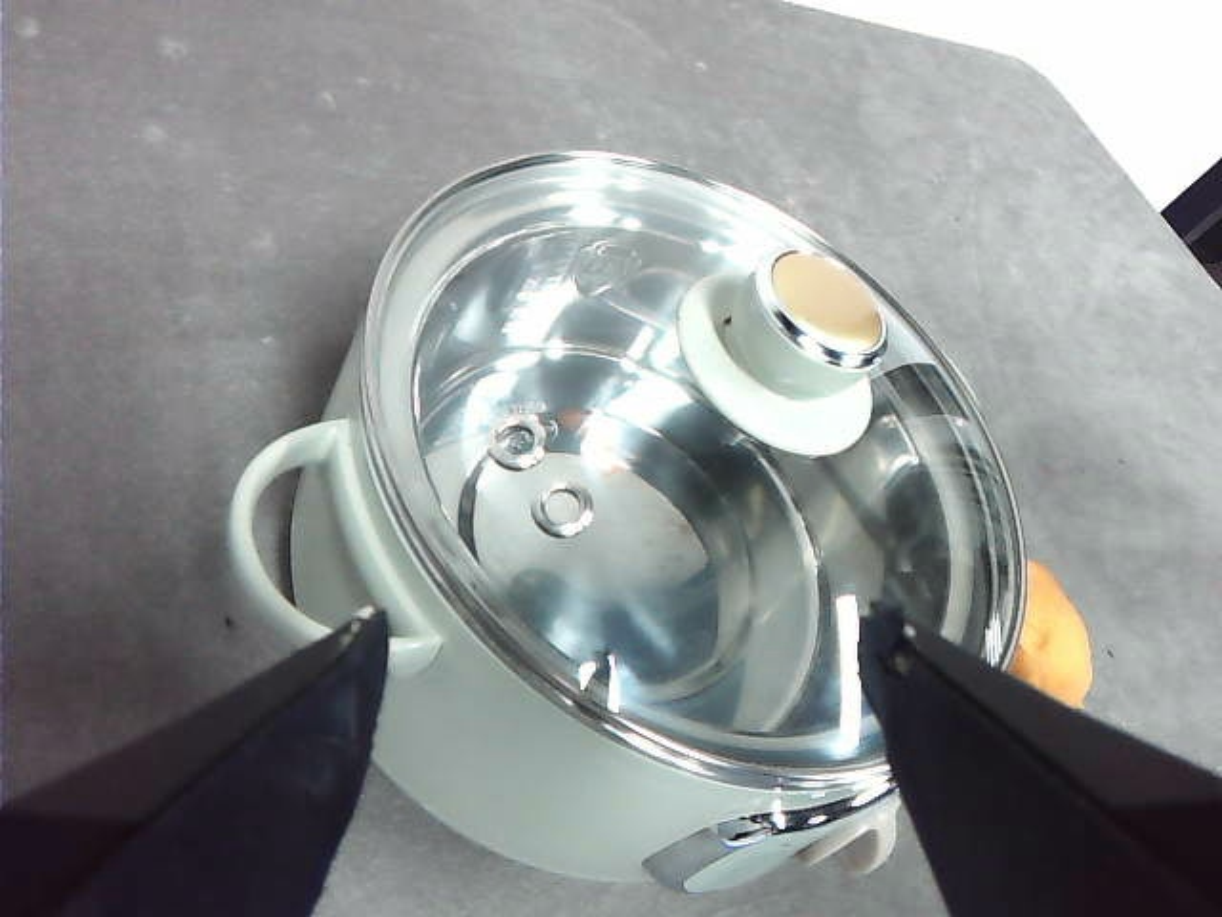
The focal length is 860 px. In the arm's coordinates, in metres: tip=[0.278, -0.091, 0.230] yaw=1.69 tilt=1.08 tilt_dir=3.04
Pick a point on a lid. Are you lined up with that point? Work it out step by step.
Lid: at (631, 518)
Spot straight below the gripper: below the picture
Gap right in the picture ≈ 0.083 m
Gap up in the picture ≈ 0.171 m
Picture right, in the arm's axes = (cos(yaw), sin(yaw)) = (cos(1.69), sin(1.69)) = (-0.119, 0.993)
Picture up, in the arm's axes = (-sin(yaw), cos(yaw)) = (-0.993, -0.119)
Move = gap right × picture right + gap up × picture up = 0.083 × (-0.119, 0.993) + 0.171 × (-0.993, -0.119) = (-0.180, 0.062) m
Target = tip + move = (0.278, -0.091) + (-0.180, 0.062) = (0.098, -0.029) m
Distance to move = √((-0.180)² + 0.062²) = 0.190 m
Lined up (within 0.02 m)? 0.190 ≥ 0.02, so no
